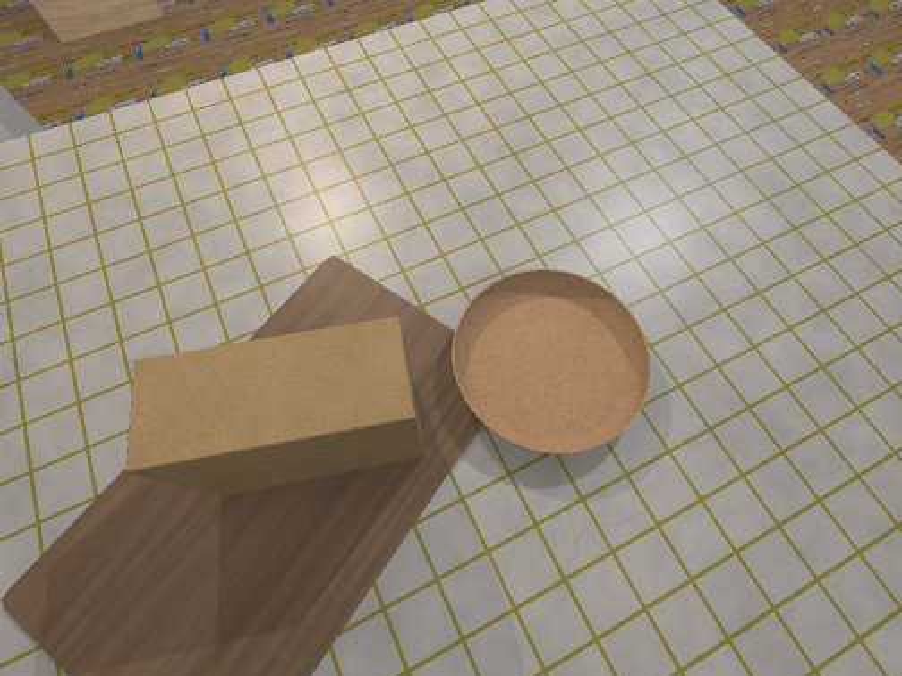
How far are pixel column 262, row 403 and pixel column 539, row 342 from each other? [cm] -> 23 centimeters
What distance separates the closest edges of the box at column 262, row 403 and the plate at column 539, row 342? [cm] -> 3 centimeters
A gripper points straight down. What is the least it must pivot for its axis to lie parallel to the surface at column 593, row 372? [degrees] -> 90°
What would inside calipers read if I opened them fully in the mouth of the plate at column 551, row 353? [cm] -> 16 centimeters
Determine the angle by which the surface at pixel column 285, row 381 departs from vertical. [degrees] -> 90°
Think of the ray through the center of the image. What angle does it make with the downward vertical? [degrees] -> 24°
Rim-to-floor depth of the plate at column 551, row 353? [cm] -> 2 centimeters
